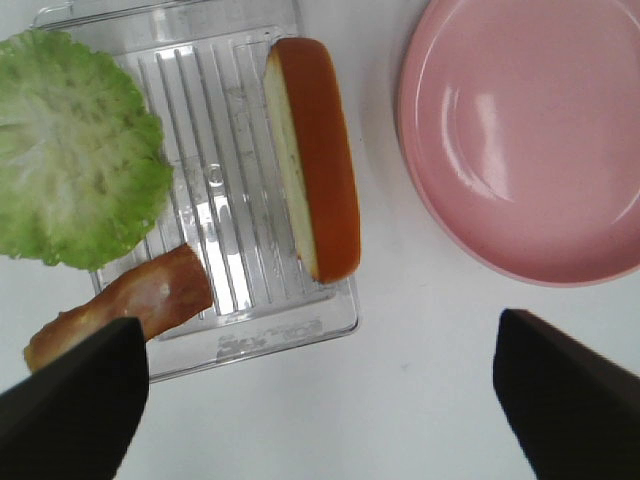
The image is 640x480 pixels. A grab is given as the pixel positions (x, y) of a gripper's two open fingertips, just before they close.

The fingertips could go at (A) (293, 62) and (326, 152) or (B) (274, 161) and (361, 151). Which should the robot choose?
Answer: B

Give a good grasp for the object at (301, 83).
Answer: [[268, 171], [370, 153]]

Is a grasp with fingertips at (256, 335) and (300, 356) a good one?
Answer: No

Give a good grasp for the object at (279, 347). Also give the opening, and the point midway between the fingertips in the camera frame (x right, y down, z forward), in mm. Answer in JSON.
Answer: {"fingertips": [[269, 327], [275, 367]], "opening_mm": 27, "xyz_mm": [-29, 81, 311]}

